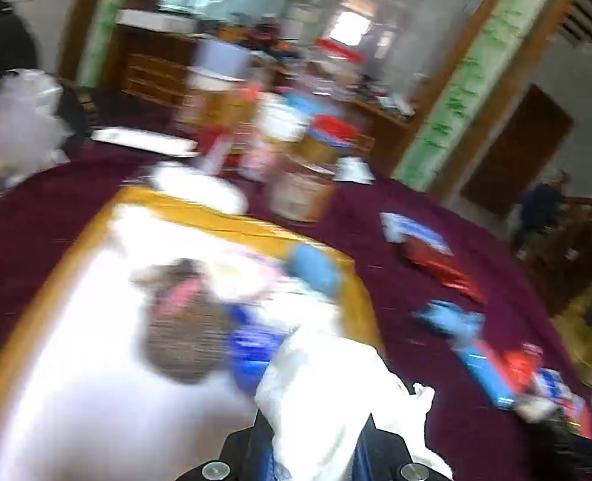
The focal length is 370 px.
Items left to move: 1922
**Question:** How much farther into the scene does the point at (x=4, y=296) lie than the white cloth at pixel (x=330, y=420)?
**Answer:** Along the optical axis, the point at (x=4, y=296) lies beyond the white cloth at pixel (x=330, y=420) by 0.111m.

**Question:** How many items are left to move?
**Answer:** There are 1922 items left to move.

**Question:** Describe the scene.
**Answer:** A blurry view shows a white tray or box with a yellow rim on a dark maroon surface, holding a brown fuzzy-looking item, something blue and some pale items. A crumpled white item is near the gripper at the bottom. Jars, some with red lids, stand behind the tray, and assorted colourful items are scattered to the right.

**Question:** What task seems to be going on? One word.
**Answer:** Sorting

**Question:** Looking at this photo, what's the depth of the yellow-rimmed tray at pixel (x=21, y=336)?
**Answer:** Looking through the camera, the yellow-rimmed tray at pixel (x=21, y=336) is about 0.162m away.

